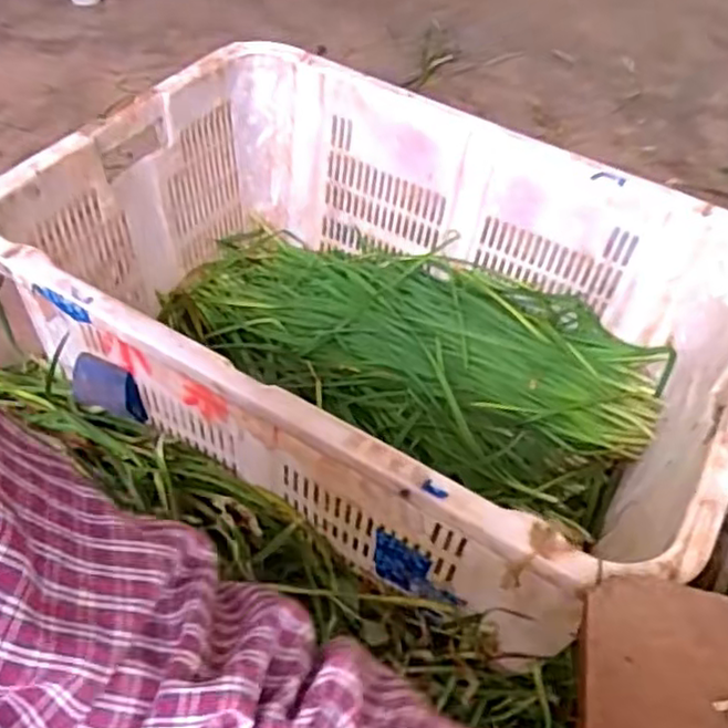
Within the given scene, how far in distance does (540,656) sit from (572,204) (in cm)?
47.2

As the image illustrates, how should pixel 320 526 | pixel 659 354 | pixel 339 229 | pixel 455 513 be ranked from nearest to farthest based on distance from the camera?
pixel 455 513 → pixel 320 526 → pixel 659 354 → pixel 339 229

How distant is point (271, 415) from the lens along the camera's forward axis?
541mm

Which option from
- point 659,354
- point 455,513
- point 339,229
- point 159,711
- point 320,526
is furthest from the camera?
point 339,229

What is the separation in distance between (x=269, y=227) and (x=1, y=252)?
47.6 cm

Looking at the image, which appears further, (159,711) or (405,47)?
(405,47)

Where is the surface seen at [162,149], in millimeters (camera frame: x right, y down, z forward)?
(-231, -244, 831)

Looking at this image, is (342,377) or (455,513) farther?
(342,377)

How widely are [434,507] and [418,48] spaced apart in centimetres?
140.9

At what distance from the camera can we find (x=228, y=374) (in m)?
0.55

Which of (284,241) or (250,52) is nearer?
(250,52)

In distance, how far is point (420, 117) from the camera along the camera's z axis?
0.84 m

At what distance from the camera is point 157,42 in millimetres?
1504

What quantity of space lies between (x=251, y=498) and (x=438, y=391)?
27.7cm

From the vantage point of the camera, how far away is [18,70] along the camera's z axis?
1401 millimetres

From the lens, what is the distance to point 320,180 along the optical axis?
97.7 centimetres

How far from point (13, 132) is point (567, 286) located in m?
1.01

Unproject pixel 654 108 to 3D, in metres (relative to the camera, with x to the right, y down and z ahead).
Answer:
(0.626, -0.550, 1.599)

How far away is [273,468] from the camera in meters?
0.67

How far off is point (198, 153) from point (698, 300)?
0.60 m

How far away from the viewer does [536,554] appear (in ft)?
1.58

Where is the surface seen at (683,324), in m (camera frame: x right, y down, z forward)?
(0.359, -0.044, 0.832)

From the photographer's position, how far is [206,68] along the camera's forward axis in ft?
2.73
